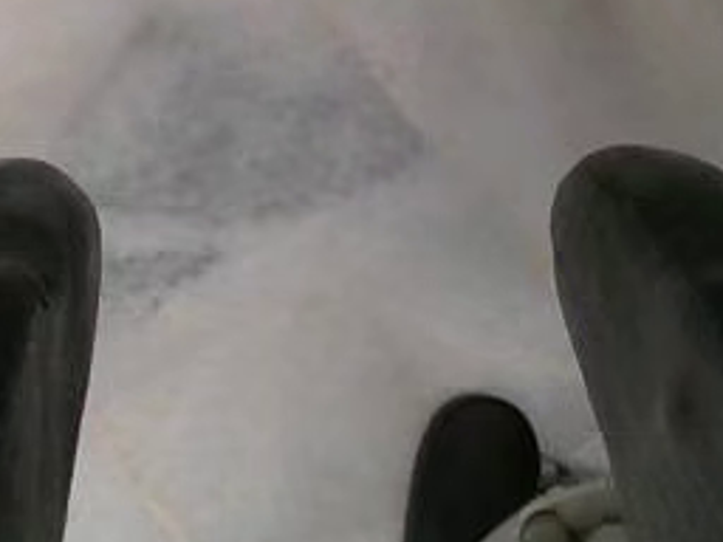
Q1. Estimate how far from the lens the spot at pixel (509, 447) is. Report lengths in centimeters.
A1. About 64.3 centimeters

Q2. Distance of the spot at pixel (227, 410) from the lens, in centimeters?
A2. About 65.6 centimeters

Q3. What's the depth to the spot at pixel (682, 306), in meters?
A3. About 0.081 meters

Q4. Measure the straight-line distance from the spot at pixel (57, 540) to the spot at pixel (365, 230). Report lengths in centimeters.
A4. About 58.1 centimeters

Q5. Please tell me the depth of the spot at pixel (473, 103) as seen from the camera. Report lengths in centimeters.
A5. About 66.4 centimeters

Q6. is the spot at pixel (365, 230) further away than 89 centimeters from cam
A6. No

